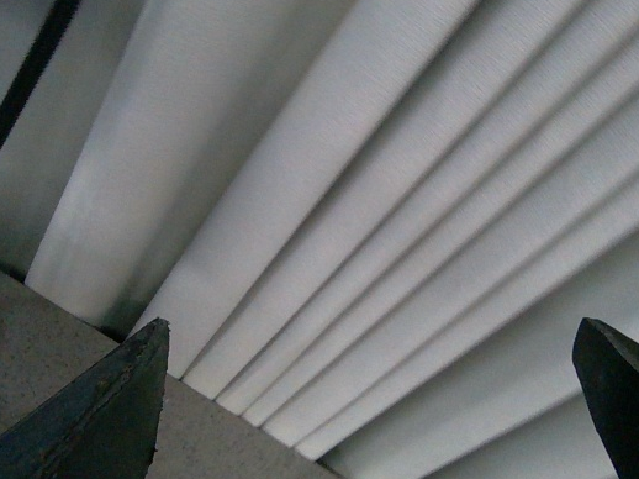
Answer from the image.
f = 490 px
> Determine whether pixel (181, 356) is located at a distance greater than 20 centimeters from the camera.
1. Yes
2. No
1.
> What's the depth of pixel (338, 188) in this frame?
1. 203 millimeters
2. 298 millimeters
2.
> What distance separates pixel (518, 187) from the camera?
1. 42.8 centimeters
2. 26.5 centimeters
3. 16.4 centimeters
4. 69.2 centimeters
2.
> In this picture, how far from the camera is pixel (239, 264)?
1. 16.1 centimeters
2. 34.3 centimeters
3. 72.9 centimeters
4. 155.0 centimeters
2.
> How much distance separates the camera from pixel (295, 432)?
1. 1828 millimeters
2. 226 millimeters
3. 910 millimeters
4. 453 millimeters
4.
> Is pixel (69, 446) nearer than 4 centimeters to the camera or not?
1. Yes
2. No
2.
